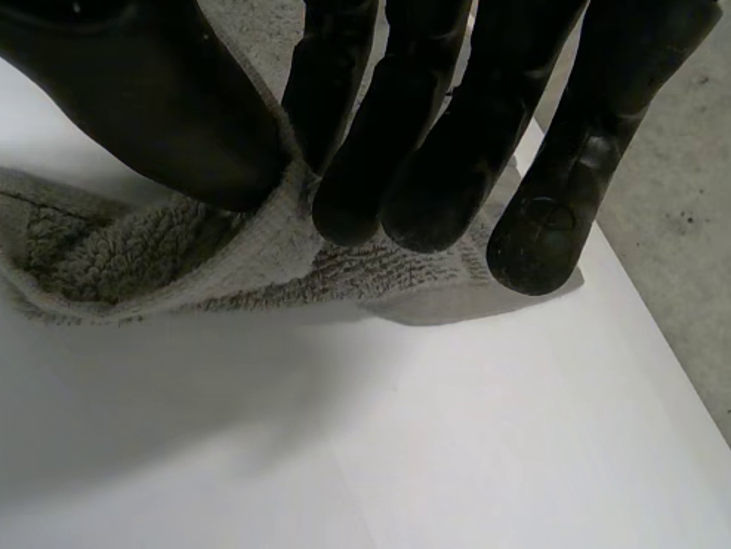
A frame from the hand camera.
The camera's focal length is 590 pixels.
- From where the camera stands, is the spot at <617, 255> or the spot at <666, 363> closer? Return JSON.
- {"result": "spot at <666, 363>"}
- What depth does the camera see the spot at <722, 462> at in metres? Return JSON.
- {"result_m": 0.524}
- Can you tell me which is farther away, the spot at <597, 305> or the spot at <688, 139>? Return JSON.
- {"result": "spot at <688, 139>"}
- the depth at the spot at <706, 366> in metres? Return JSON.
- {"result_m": 0.590}
